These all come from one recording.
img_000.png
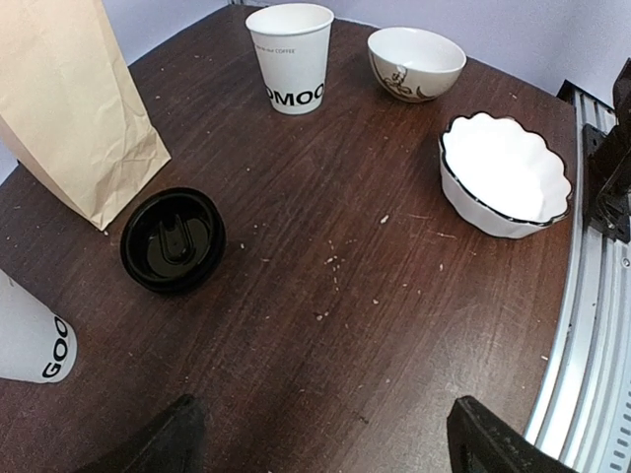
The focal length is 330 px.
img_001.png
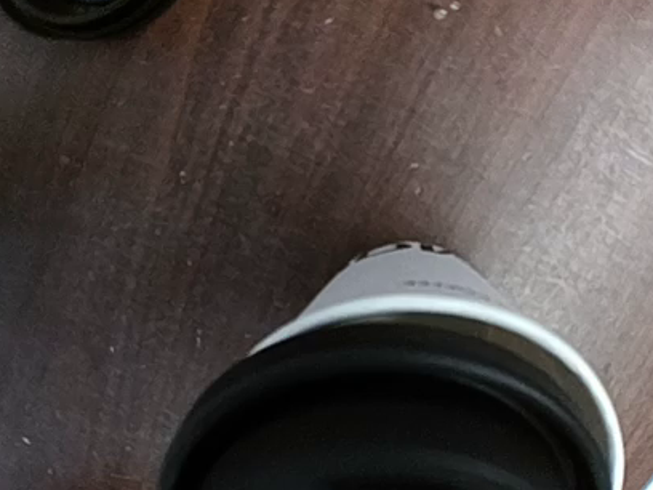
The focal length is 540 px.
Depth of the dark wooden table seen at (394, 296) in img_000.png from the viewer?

I'd say 25.3 centimeters.

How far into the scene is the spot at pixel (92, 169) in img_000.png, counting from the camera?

That's 23.9 centimeters.

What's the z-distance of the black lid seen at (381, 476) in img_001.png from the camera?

Close to 7.1 centimeters.

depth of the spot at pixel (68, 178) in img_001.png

Its depth is about 21.1 centimeters.

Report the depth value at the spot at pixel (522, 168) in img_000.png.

It's 30.0 centimeters away.

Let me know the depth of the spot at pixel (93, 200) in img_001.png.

Estimated at 21.1 centimeters.

